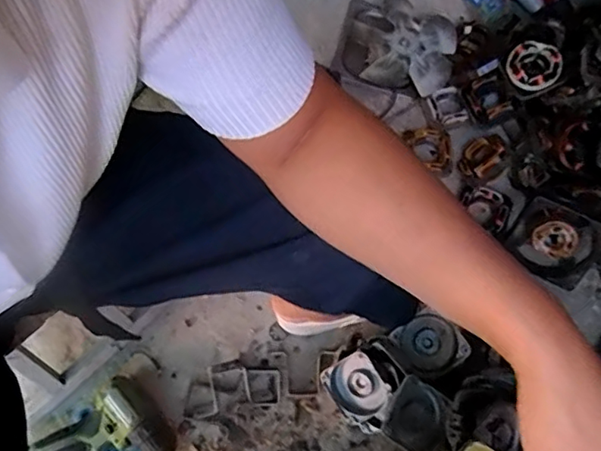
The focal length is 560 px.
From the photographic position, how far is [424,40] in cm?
94.7

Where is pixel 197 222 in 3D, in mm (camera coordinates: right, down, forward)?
(-89, -3, 479)

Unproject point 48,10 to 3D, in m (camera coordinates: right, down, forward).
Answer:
(-0.100, -0.085, 0.219)

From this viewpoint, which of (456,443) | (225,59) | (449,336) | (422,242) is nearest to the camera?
(225,59)

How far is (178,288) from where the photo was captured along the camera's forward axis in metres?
0.501

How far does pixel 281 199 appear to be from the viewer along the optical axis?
0.389 metres

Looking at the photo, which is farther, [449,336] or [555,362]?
[449,336]

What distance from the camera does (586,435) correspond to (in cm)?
28.3

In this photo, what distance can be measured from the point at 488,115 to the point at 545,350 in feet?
2.313

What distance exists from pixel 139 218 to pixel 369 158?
244mm

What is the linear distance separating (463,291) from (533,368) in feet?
0.174

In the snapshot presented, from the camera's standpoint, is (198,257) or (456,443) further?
(456,443)

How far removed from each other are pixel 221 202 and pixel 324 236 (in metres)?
0.125

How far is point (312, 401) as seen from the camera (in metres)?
0.838

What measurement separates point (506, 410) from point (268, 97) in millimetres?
519

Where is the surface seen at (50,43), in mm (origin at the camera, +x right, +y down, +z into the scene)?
(-105, -76, 231)

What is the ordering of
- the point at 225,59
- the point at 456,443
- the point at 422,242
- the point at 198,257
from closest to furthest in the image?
the point at 225,59 < the point at 422,242 < the point at 198,257 < the point at 456,443

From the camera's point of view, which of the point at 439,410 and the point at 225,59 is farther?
the point at 439,410

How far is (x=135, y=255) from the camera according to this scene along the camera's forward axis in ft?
1.630

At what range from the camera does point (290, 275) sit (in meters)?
0.457

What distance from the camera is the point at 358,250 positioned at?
0.361m

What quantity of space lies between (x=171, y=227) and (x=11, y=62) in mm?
287

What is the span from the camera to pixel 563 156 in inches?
33.23
